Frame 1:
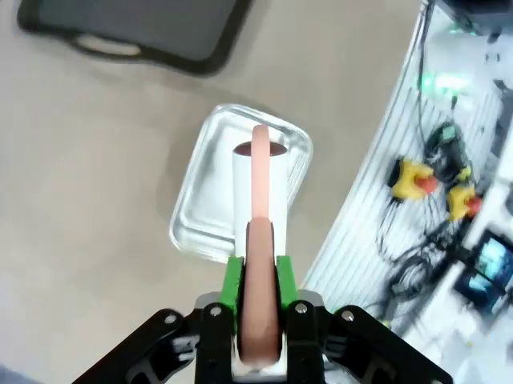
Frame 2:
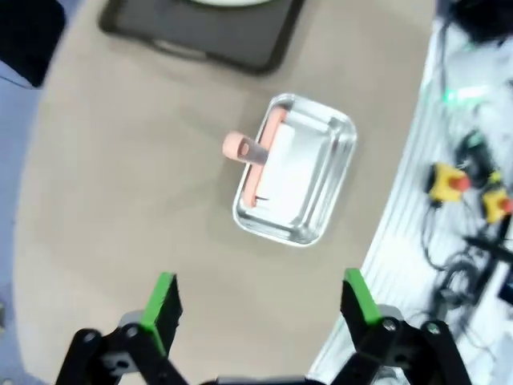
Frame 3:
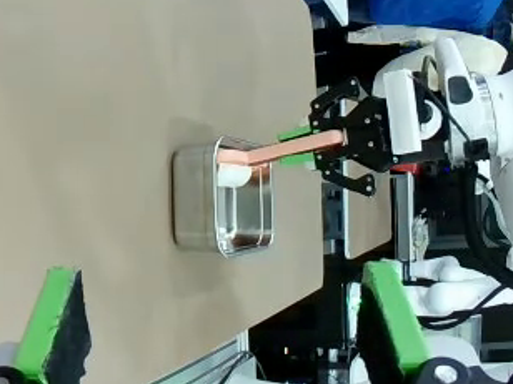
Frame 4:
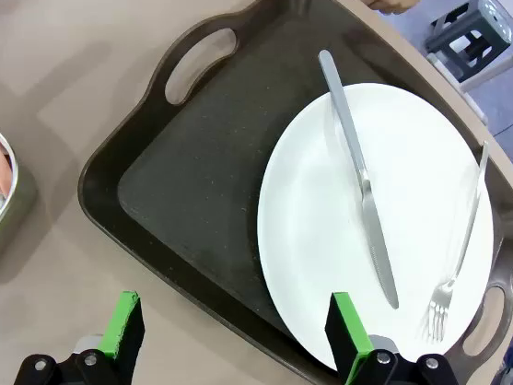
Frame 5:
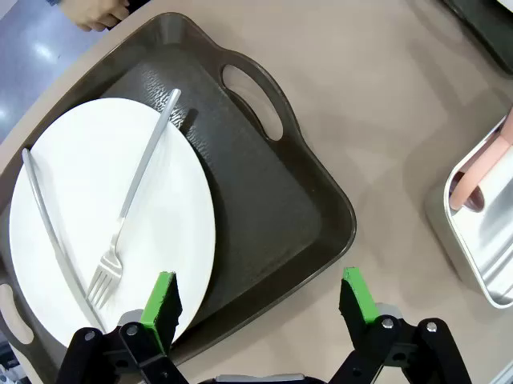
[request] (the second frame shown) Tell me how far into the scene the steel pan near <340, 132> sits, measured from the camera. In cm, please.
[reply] 40
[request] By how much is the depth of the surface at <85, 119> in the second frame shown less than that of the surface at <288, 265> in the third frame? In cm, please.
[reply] 63
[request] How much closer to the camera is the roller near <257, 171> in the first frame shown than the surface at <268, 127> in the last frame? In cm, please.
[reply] 8
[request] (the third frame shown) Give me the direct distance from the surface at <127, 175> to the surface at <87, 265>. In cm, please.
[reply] 10
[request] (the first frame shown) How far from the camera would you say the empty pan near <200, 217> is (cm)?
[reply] 39
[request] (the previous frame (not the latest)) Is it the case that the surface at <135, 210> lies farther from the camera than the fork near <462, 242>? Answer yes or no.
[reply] No.
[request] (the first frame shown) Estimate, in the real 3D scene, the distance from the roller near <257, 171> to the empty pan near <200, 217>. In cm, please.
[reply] 23
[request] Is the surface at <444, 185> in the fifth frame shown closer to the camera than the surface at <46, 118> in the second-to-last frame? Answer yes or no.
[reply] Yes.
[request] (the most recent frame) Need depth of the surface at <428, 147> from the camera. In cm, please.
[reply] 23
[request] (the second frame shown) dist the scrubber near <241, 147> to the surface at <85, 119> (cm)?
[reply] 28
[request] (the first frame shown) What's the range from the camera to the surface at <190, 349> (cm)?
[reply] 10
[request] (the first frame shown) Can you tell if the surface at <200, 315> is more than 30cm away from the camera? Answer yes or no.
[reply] No.
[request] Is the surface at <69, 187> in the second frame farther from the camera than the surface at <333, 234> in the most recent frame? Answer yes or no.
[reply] Yes.
